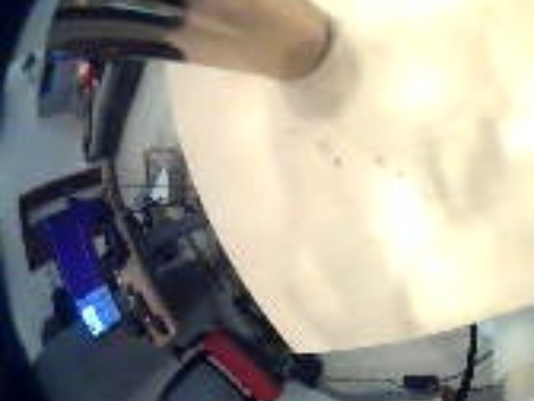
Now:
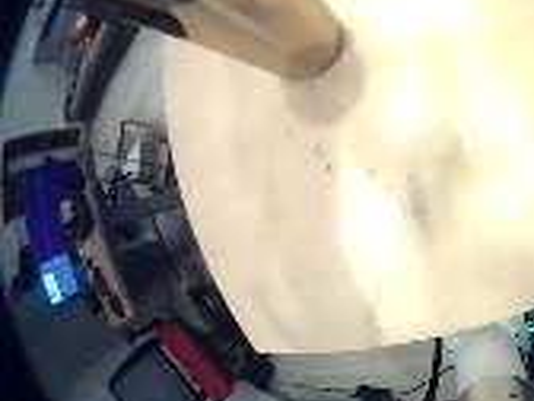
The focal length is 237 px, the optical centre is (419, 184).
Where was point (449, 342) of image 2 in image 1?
[485, 328]
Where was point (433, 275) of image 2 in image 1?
[458, 260]
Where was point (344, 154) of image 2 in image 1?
[351, 145]
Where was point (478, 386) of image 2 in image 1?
[513, 376]
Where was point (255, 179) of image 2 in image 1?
[271, 184]
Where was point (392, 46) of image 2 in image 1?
[382, 28]
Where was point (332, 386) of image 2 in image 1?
[380, 378]
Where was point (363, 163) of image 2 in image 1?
[371, 152]
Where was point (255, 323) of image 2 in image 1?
[290, 323]
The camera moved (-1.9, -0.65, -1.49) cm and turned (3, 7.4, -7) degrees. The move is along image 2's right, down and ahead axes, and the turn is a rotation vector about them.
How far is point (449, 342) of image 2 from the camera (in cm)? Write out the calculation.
In image 1: (485, 328)
Lens distortion: too large to triangulate
Depth by eye ~ 34.7 cm
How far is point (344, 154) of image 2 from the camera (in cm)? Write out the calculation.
In image 1: (351, 145)
Lens distortion: small
Corrected for the turn = (351, 145) rotated by (-3, -7.4, 7) degrees = (322, 146)
Shift in x = 322 - 344 = -22 px
Pixels from centre = 322 - 419 = -97 px
Depth = (focal length * move right - pixels from centre * move ahead) / shift = (237 * (-1.9) - (-97) * (-1.49)) / (-22) = (-450.3 - 144.53) / (-22) = -594.83 / (-22) = 27.0 cm
